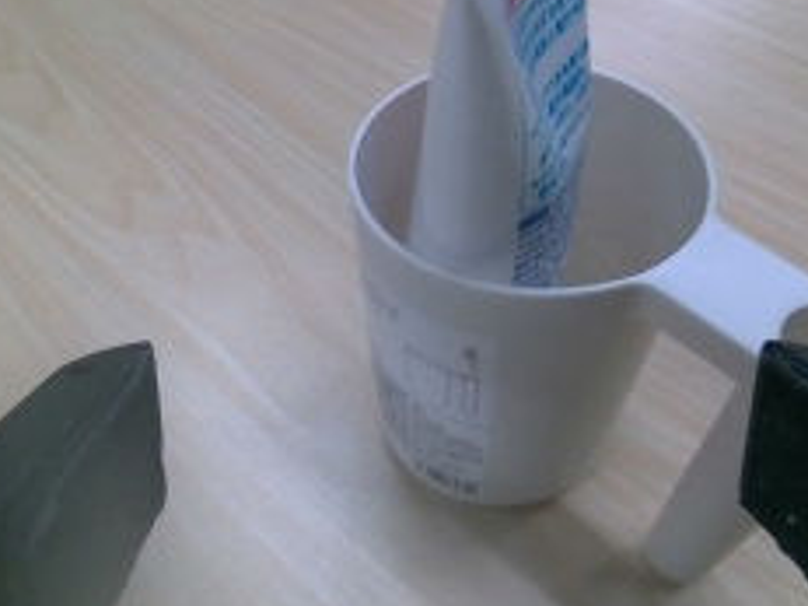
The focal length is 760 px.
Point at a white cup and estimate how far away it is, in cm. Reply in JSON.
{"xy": [505, 362], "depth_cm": 15.5}
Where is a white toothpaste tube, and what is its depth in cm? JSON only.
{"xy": [512, 64], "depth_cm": 11.6}
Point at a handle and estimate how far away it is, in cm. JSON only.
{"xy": [732, 299], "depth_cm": 13.3}
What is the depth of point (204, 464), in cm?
22.7
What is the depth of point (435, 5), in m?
0.382
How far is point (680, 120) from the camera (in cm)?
16.6
